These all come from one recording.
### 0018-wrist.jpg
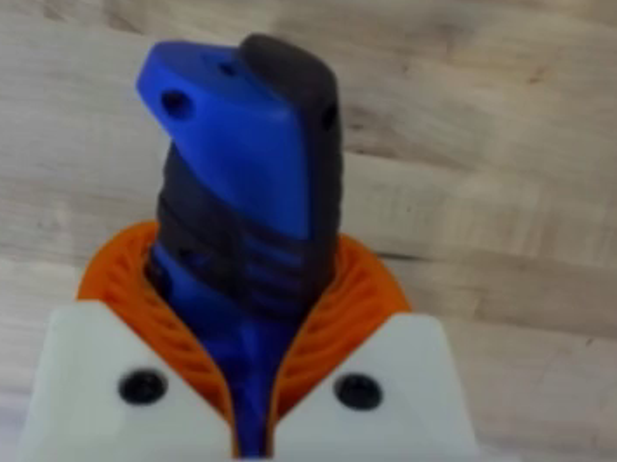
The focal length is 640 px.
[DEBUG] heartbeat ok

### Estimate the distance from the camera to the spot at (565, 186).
About 43.1 cm from the camera.

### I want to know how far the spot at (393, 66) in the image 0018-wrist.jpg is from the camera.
About 39.3 cm from the camera.

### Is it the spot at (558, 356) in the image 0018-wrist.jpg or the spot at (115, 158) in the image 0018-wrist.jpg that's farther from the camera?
The spot at (558, 356) in the image 0018-wrist.jpg, by depth.

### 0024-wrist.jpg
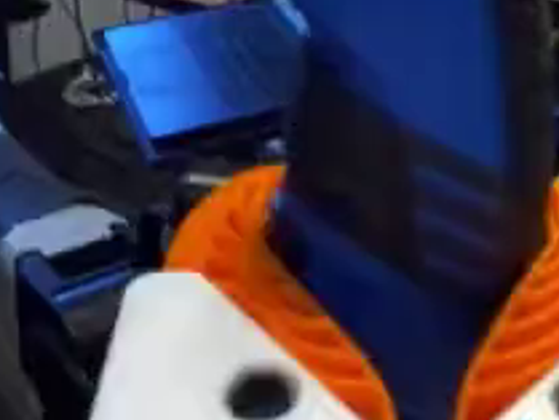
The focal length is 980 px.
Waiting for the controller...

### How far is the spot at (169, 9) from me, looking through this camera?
I'd say 168.1 cm.

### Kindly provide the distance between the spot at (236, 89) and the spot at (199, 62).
The distance is about 8.5 cm.

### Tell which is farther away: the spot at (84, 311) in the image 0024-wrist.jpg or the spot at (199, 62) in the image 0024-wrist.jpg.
Looks like the spot at (199, 62) in the image 0024-wrist.jpg.

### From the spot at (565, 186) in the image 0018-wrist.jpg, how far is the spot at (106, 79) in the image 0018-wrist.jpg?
That's roughly 29.7 cm.

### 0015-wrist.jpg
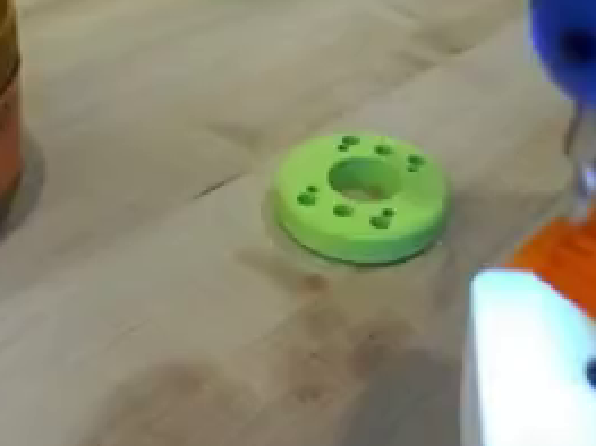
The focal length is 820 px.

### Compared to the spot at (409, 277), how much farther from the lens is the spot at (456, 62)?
My estimate is 16.6 cm.

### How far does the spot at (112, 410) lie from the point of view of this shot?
The depth is 34.7 cm.

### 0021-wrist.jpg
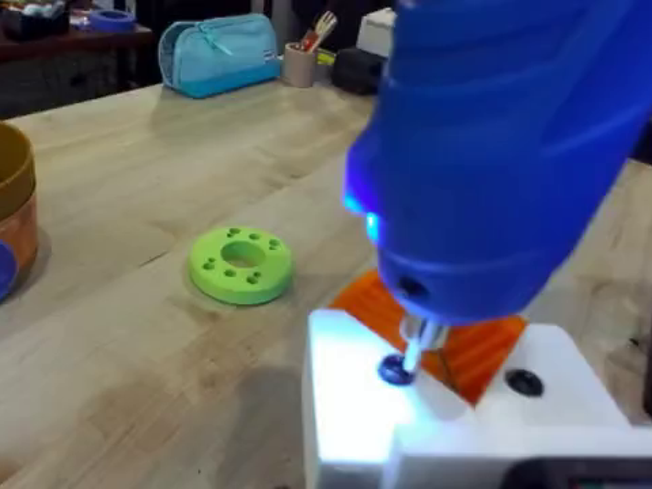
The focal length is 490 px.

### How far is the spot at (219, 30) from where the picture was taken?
I'd say 76.0 cm.

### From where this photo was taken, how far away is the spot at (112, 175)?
52.7 cm, roughly.

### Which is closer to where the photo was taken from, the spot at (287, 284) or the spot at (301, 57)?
The closer one is the spot at (287, 284).

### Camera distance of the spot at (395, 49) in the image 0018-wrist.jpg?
39.2 cm from the camera.

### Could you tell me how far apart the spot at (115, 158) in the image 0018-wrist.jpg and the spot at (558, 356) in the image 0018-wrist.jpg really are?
Just about 32.3 cm.

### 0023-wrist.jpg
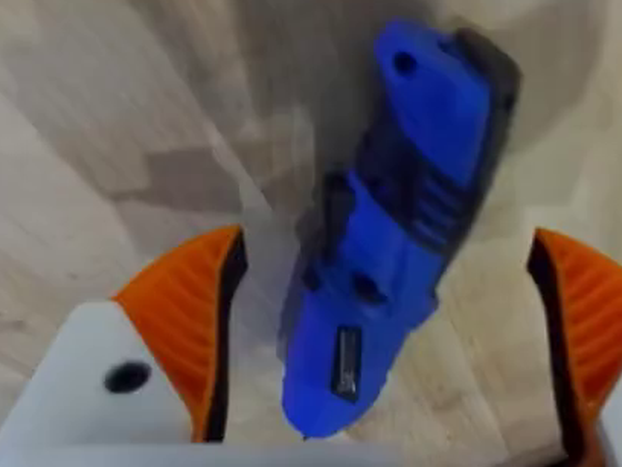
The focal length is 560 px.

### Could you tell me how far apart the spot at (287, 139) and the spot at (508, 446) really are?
Estimated: 35.9 cm.

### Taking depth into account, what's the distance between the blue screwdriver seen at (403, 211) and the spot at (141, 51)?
I'd say 9.1 cm.

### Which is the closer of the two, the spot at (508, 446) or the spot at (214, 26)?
the spot at (214, 26)

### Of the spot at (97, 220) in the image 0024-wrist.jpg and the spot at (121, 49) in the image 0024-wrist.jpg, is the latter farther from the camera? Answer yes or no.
yes

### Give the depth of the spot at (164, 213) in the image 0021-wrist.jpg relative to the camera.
The depth is 48.8 cm.

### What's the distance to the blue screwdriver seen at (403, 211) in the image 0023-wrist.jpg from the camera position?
The blue screwdriver seen at (403, 211) in the image 0023-wrist.jpg sits about 17.0 cm away.

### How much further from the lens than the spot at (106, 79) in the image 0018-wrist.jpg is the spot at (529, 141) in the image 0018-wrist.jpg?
Close to 5.9 cm.

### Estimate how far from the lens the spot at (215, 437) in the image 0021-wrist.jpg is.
I'd estimate 30.6 cm.

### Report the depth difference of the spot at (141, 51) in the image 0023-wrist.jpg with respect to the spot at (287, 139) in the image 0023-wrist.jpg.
Depth difference is -3.0 cm.

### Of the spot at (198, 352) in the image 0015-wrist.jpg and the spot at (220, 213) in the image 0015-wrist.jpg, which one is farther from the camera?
It's the spot at (220, 213) in the image 0015-wrist.jpg.

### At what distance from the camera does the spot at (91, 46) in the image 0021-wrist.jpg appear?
I'd estimate 124.3 cm.

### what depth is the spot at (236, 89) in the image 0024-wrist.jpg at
Maybe 114.6 cm.

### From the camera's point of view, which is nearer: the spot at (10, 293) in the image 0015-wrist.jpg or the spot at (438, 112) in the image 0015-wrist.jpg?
It's the spot at (10, 293) in the image 0015-wrist.jpg.

